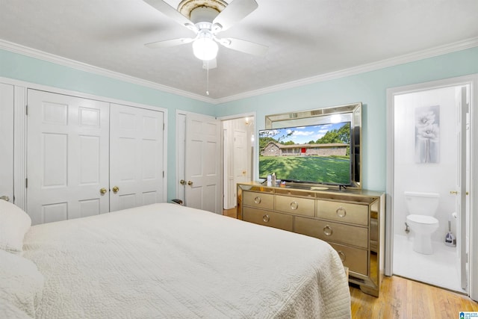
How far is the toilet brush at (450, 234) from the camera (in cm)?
322.9
